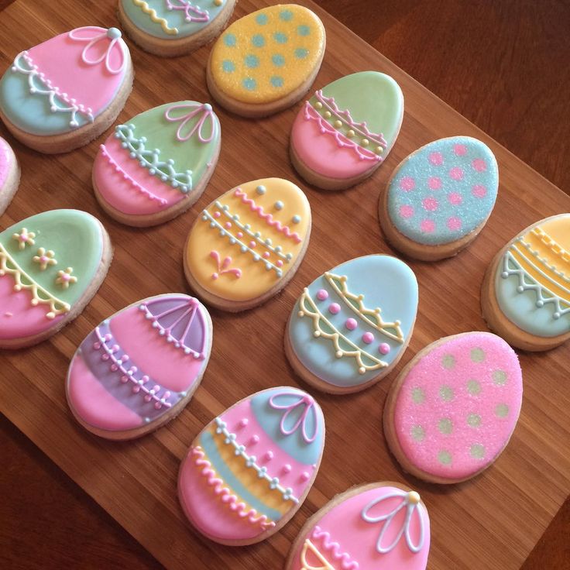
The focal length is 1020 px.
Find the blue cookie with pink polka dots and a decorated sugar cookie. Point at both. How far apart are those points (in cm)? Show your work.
Blue cookie with pink polka dots: pixel (443, 190), depth ≈ 52.1 cm
Decorated sugar cookie: pixel (252, 465), depth ≈ 48.0 cm
Difference across the image ≈ 16.4 cm
Depth difference = 52.1 − 48.0 = 4.1 cm
Straight-line distance = √(difference across the image² + depth difference²) = √(16.4² + 4.1²) = 16.9 cm
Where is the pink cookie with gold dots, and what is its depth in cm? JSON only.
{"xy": [454, 406], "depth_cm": 49.6}
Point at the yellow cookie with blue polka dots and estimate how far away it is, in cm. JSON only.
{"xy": [266, 60], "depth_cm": 53.6}
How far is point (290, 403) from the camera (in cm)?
48.8
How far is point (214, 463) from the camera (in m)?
0.480
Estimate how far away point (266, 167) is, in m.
0.532
